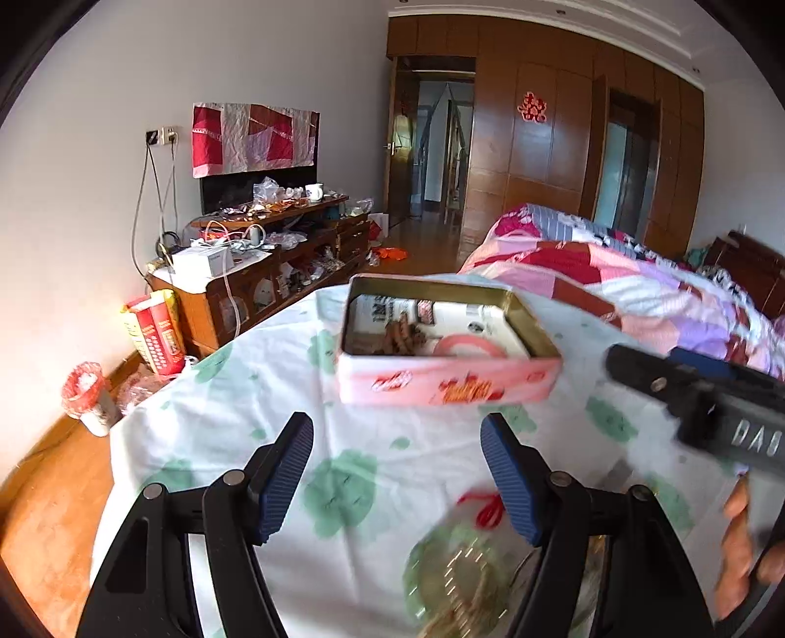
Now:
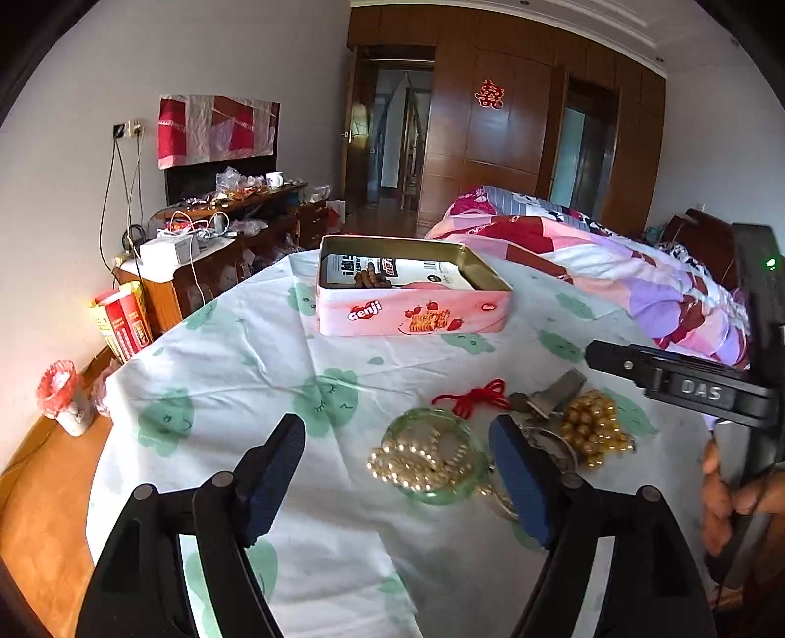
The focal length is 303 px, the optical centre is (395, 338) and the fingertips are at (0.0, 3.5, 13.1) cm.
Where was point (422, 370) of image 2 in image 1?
[452, 458]
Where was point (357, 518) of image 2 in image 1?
[357, 630]
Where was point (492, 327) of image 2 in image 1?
[537, 396]
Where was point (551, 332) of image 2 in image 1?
[600, 399]
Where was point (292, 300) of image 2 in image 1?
[313, 353]
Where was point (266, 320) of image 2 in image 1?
[282, 379]
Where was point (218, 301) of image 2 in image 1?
[233, 348]
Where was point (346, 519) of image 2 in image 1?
[345, 628]
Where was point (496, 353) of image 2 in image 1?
[538, 432]
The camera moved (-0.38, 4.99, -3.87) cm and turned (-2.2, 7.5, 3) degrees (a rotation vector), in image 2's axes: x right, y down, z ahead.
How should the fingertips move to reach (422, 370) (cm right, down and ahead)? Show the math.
Match in image 1: (452, 458)
Lens distortion: too large to triangulate
Depth ≈ 25.0 cm
Right of the camera = (x - centre x) · depth / focal length = (422 - 395) · 25.0 / 303 = 2.2 cm
Down from the camera = (y - centre y) · depth / focal length = (370 - 338) · 25.0 / 303 = 2.6 cm
From the fingertips = (right, down, depth) - fingertips = (2.2, 2.6, 25.0) - (0.0, 3.5, 13.1) = (2.2, -0.9, 11.9) cm
Would the fingertips close on that exact spot? no
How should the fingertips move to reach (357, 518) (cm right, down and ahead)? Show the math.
Match in image 1: (357, 630)
Lens distortion: too large to triangulate
Depth ≈ 13.8 cm
Right of the camera ≈ -2.0 cm
Down from the camera ≈ 9.4 cm
From the fingertips = (right, down, depth) - fingertips = (-2.0, 9.4, 13.8) - (0.0, 3.5, 13.1) = (-2.0, 5.9, 0.7) cm
Would the fingertips close on that exact spot? no
